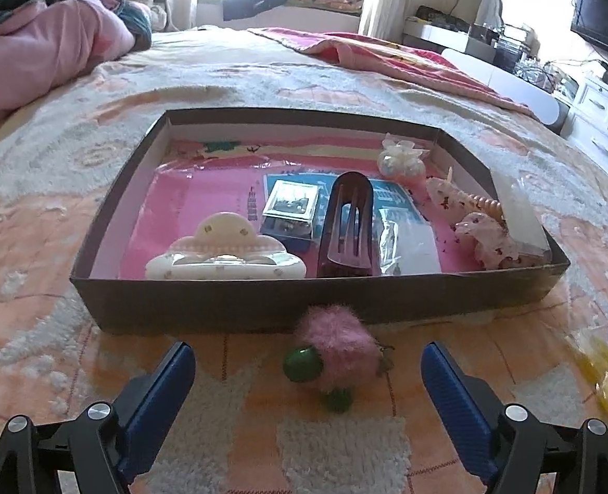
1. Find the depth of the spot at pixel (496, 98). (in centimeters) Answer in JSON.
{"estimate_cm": 77.6}
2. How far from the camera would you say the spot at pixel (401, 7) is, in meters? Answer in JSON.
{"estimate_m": 2.161}
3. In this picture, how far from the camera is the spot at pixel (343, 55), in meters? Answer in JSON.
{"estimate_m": 0.642}
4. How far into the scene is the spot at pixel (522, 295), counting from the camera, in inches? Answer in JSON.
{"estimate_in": 7.0}
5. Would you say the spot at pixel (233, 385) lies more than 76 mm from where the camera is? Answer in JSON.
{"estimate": true}
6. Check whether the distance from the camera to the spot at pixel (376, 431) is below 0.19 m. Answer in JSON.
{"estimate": true}
